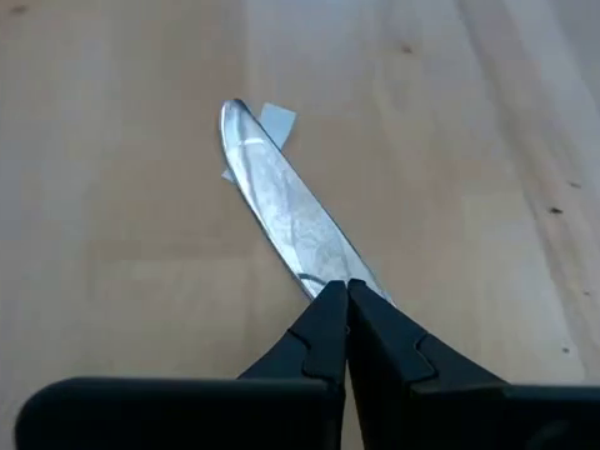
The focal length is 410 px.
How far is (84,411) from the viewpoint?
3.6 cm

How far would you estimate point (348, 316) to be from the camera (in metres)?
0.087

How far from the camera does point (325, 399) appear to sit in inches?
1.38

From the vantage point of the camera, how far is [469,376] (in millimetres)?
59

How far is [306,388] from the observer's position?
3.5 cm

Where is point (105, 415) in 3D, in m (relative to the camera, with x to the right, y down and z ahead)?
(-0.017, 0.017, 0.036)

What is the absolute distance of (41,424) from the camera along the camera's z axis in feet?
0.119

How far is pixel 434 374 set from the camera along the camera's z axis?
5.9 centimetres

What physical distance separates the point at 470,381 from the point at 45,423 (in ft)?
0.172

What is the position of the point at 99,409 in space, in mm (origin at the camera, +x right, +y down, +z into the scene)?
(-18, 16, 36)

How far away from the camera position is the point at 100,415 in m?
0.036

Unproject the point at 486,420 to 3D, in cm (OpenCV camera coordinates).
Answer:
(1.8, 1.9, 3.8)

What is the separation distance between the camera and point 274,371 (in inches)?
2.37
